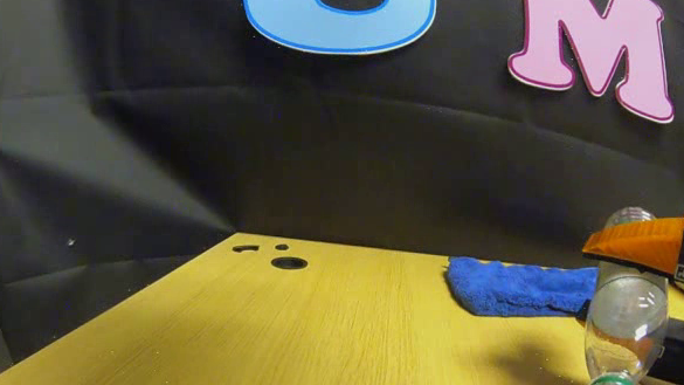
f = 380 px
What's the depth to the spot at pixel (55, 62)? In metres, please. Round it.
Around 0.52 m
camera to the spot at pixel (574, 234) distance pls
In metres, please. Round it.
Around 0.60 m
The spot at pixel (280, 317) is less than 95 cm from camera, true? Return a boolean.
True
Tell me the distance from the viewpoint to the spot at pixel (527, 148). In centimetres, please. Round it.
Around 57 cm
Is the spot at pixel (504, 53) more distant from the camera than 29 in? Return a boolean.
False
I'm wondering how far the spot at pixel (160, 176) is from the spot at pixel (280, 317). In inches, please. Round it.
Around 17 in
